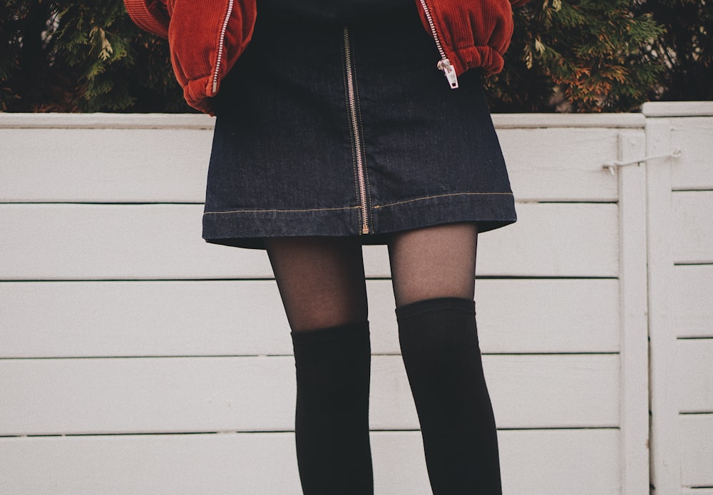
1. Checking: how far is the black sheer tights at x=342, y=274 from my camera right now?
1. 0.9 m
2. 1.4 m
3. 0.6 m
4. 2.1 m
2.
2. camera to the spot at x=310, y=175 distance pls
1. 0.8 m
2. 0.4 m
3. 1.3 m
4. 2.3 m
3.
3. Distance of the sock cuff at x=331, y=334 from the lens?
1. 1.4 m
2. 1.0 m
1.
4. The metal zipper teeth at x=356, y=133 or the spot at x=81, y=268: which one is nearer the camera?
1. the spot at x=81, y=268
2. the metal zipper teeth at x=356, y=133
2.
